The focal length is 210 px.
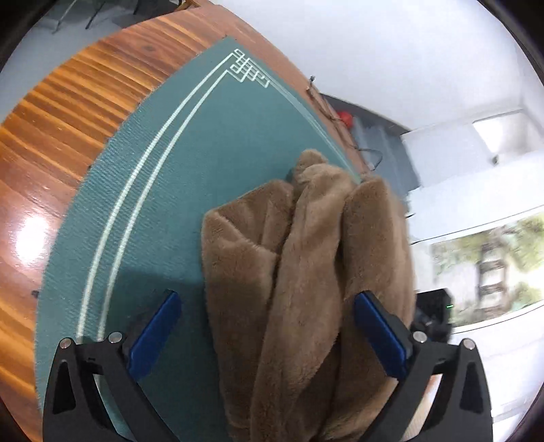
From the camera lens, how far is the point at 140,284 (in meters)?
0.10

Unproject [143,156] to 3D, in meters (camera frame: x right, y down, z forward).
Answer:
(-0.081, -0.049, 0.113)

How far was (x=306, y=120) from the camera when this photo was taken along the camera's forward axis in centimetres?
31.4

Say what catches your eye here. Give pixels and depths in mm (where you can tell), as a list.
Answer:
- brown fleece (306, 289)
- wooden counter (51, 136)
- green mat (163, 190): 121 mm

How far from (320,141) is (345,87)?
65.27 inches

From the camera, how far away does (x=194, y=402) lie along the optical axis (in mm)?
99

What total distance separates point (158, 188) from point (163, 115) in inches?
2.41

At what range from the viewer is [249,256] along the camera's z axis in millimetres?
124

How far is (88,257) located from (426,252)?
1.73 m

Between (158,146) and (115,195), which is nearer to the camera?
(115,195)

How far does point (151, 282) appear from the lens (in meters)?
0.10

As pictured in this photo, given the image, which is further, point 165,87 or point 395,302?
point 165,87

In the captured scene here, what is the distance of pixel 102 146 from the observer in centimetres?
9.1

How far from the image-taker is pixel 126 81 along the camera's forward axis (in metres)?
0.10

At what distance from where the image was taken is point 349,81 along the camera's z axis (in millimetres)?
1350

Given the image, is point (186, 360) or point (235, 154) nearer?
point (186, 360)

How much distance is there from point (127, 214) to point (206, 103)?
0.12 metres

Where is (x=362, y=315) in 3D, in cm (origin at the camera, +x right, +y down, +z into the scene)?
(5.0, 4.4, 9.8)
